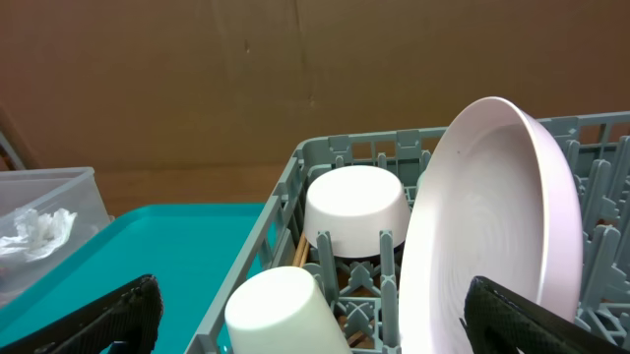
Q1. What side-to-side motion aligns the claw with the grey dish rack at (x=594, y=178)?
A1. 0.275 meters right

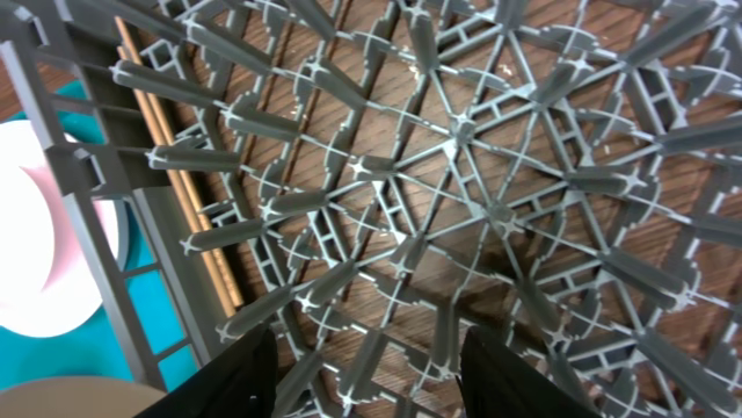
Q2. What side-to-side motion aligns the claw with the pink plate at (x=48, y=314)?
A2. 0.280 meters left

